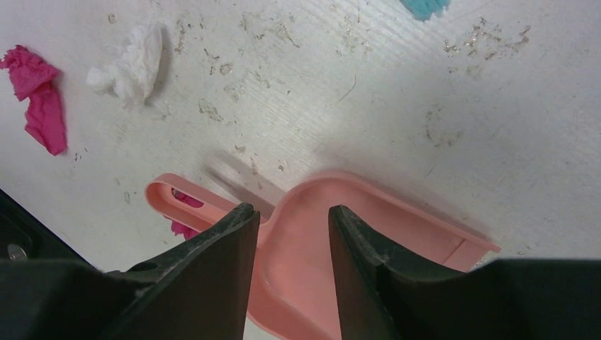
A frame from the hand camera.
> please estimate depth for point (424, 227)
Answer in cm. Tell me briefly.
Its depth is about 19.4 cm.
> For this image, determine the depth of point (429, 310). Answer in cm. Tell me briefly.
4.4 cm or so.
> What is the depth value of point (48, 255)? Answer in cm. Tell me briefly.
Approximately 33.5 cm.
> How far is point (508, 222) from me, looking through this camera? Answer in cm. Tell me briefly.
Estimated at 17.8 cm.
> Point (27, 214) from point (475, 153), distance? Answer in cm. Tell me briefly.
approx 42.9 cm
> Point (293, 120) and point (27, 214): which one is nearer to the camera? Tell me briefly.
Point (293, 120) is nearer.
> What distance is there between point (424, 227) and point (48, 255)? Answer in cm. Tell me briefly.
Roughly 38.7 cm in a straight line.
